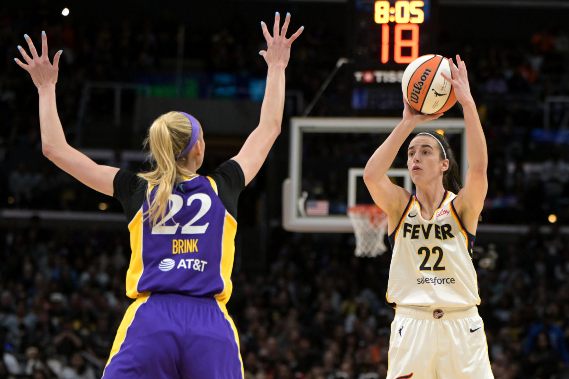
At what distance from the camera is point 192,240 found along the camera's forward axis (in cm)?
625

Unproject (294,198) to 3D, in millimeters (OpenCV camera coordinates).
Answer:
(125, 114, 17766)

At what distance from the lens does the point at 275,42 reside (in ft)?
24.5

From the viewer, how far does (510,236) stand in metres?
32.4

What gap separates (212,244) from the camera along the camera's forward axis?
6273 millimetres

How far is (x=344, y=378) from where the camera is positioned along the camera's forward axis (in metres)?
22.1

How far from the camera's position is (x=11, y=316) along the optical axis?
26078 millimetres

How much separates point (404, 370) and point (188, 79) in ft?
89.4

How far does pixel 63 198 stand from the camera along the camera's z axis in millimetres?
32750

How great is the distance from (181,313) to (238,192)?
34.0 inches

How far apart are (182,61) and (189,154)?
32.4 metres

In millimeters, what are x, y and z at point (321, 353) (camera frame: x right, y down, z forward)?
(654, 2888, 25437)

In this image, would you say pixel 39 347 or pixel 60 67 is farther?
pixel 60 67

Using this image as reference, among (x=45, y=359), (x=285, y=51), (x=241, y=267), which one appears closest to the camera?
(x=285, y=51)

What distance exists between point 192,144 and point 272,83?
33.0 inches

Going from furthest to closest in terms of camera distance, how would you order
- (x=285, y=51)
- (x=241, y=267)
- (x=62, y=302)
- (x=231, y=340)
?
(x=241, y=267) → (x=62, y=302) → (x=285, y=51) → (x=231, y=340)

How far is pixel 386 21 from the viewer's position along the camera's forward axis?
16484 millimetres

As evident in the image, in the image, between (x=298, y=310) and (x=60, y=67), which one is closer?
(x=298, y=310)

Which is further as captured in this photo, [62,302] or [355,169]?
[62,302]

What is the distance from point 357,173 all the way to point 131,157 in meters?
15.6

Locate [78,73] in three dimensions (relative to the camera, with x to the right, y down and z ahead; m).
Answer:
(-5.17, -2.93, 36.37)

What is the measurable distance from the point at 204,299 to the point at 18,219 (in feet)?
89.4

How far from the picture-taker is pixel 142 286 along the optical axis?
619 centimetres
